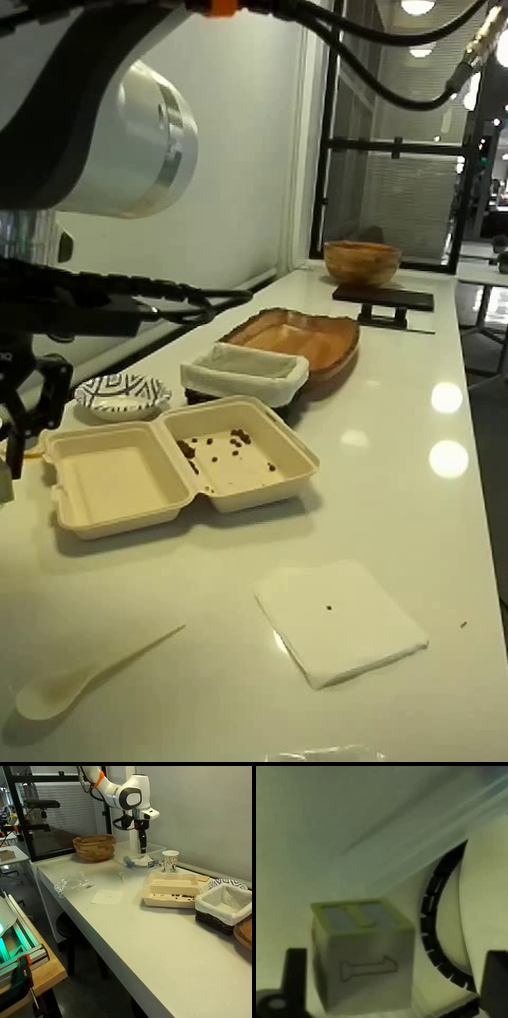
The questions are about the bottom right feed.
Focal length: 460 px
Q1. Estimate depth: pixel <258, 789>. Measure in inches.
A1. 10.0 inches

Q2. What's the depth to pixel <359, 934>? Measure in inches.
A2. 5.7 inches

Q3. What depth does the camera see pixel <368, 966> at? Measure in inches.
A3. 5.8 inches

Q4. Estimate the distance that separates pixel <359, 934> and pixel <370, 793>. Measure in inches.
A4. 5.9 inches

Q5. At what distance from the camera does pixel <502, 928> appear? Measure in inches.
A5. 12.2 inches

Q6. In this image, is pixel <258, 866> over 20 inches away from the camera? Yes or no?
A6. No

Q7. What's the depth to pixel <408, 772>? Measure in inches.
A7. 11.0 inches

Q8. Work out how far pixel <370, 793> is from the camera's viewpoint. Measure in inches.
A8. 10.8 inches

